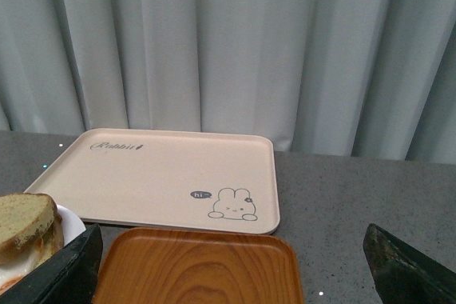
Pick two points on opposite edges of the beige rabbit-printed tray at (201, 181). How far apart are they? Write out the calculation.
Actual span ≈ 37.6 cm
Edge pixels: (44, 170), (275, 186)
Span in pixels = √((275 − 44)² + (186 − 170)²) = 232 px
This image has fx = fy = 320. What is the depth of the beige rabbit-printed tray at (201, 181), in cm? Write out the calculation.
Depth = focal length × actual span / span in pixels = 320 × 37.6 / 232 = 51.9 cm
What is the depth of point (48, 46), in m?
0.560
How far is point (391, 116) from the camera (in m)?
0.552
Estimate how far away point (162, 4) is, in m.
0.495
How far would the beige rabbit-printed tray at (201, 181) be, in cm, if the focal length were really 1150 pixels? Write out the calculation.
Depth = focal length × actual span / span in pixels = 1150 × 37.6 / 232 = 186.4 cm
